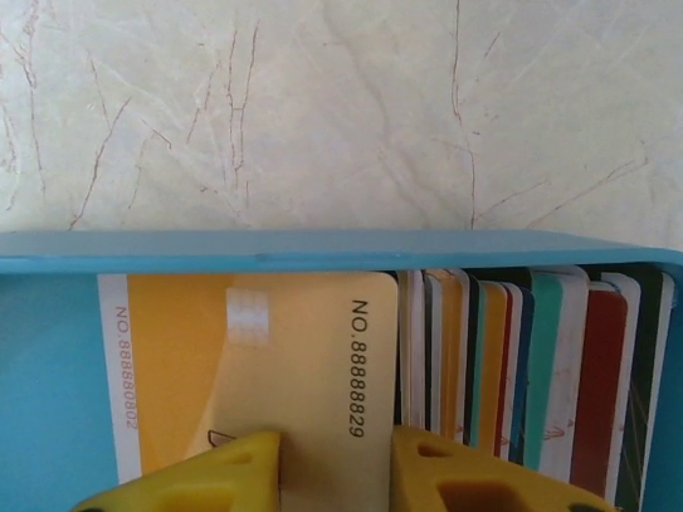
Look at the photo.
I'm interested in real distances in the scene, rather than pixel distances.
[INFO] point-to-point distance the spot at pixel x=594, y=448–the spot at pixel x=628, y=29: 106 mm.
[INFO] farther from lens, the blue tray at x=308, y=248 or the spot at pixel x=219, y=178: The spot at pixel x=219, y=178.
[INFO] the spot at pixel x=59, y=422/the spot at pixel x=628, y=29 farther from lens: The spot at pixel x=628, y=29.
